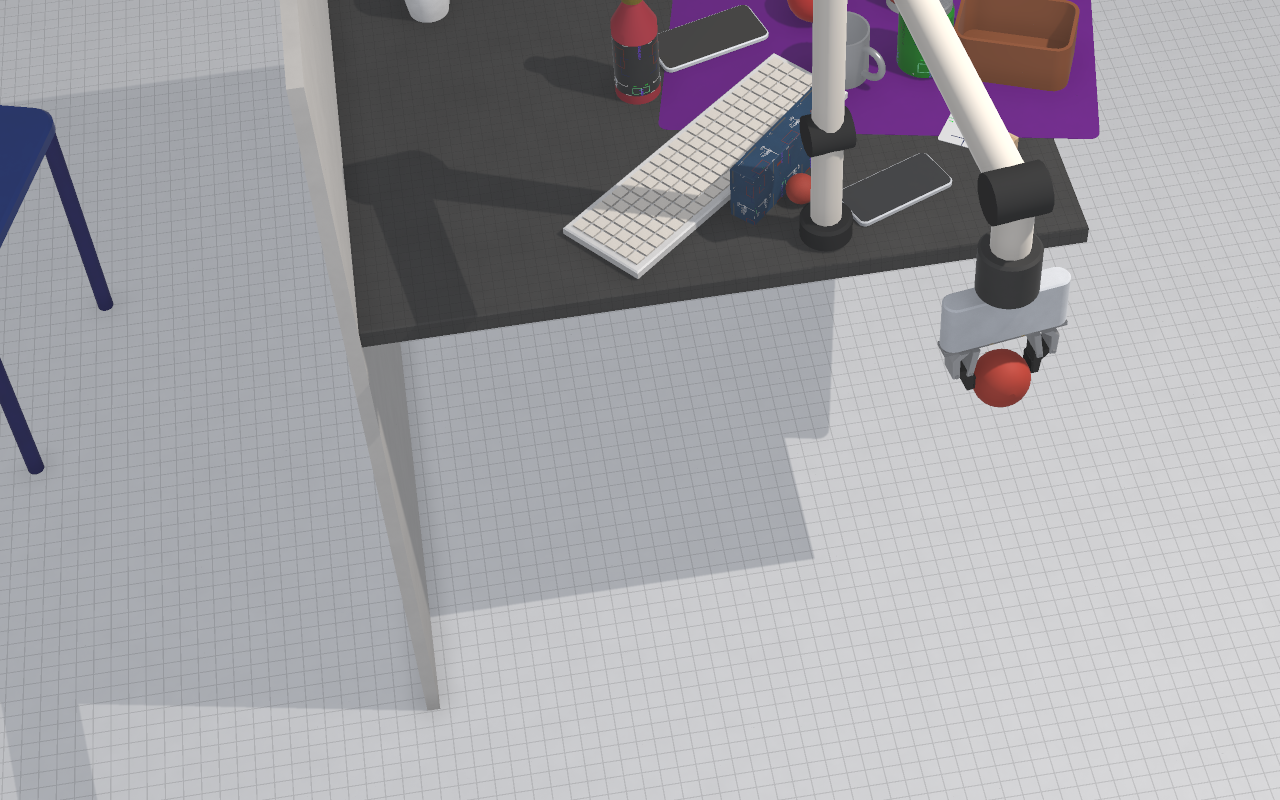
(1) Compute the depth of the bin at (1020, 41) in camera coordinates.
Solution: 314 centimetres.
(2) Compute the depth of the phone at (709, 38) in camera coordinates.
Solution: 316 centimetres.
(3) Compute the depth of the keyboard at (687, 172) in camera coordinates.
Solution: 298 centimetres.
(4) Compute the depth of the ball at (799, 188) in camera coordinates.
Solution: 293 centimetres.
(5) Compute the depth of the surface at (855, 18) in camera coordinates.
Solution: 308 centimetres.
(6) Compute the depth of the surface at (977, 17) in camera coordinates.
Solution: 314 centimetres.
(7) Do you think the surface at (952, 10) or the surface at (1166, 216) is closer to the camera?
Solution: The surface at (952, 10).
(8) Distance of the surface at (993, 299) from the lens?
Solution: 220 centimetres.
